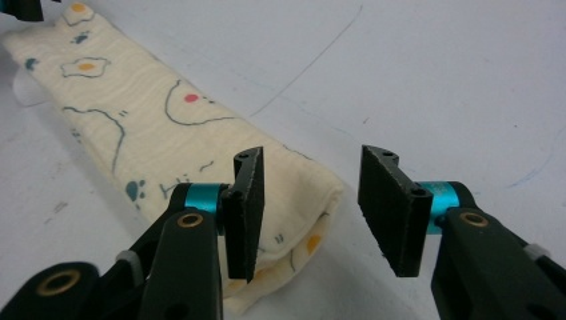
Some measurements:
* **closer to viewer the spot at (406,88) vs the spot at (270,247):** The spot at (270,247).
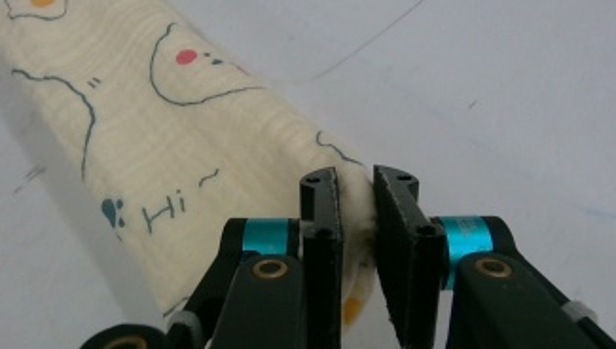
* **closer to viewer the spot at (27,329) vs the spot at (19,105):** The spot at (27,329).
